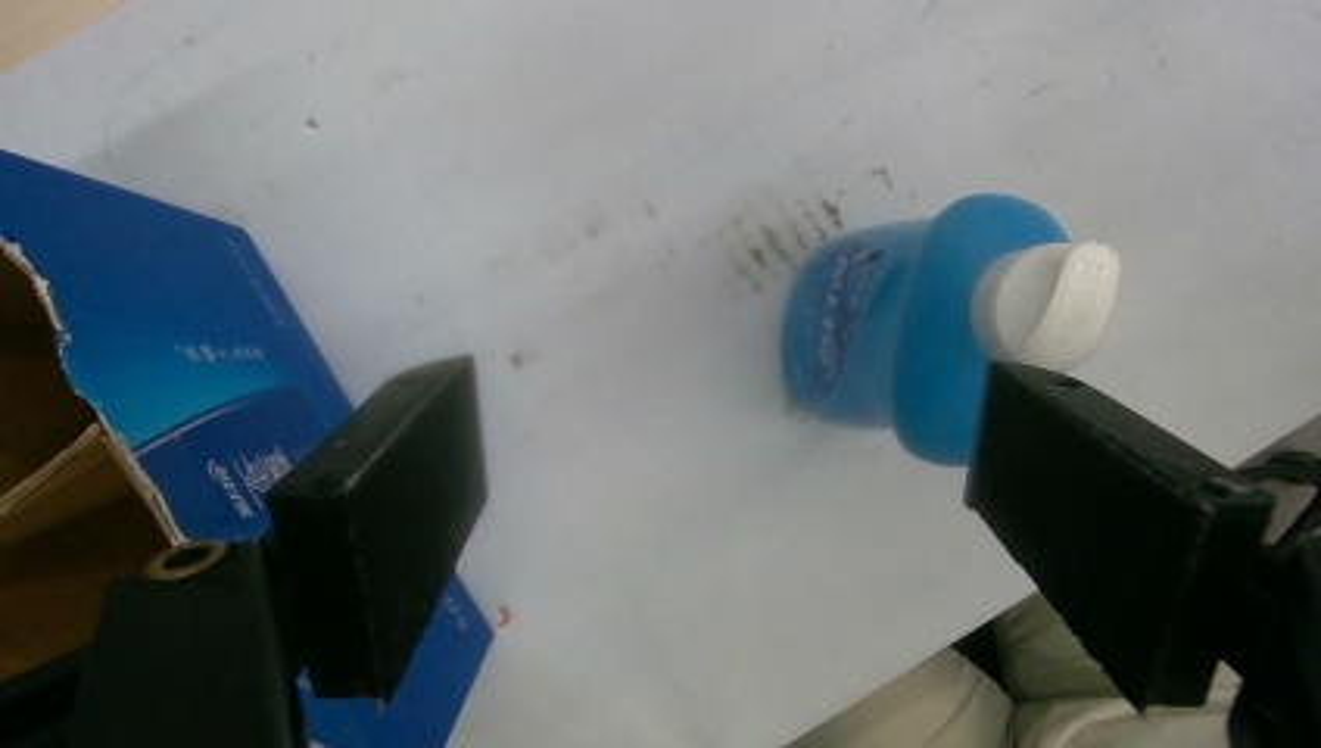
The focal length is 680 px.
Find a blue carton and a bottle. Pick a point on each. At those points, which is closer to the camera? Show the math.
Blue carton: pixel (191, 356), depth ≈ 23.5 cm
Bottle: pixel (961, 288), depth ≈ 18.7 cm
Comparison: 18.7 < 23.5
Closer: bottle
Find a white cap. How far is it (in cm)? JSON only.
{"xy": [1042, 300], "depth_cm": 16.4}
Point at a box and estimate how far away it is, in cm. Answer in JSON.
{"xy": [172, 397], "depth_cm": 21.5}
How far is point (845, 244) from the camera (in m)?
0.290
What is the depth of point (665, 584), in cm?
36.1
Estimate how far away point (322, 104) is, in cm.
33.5
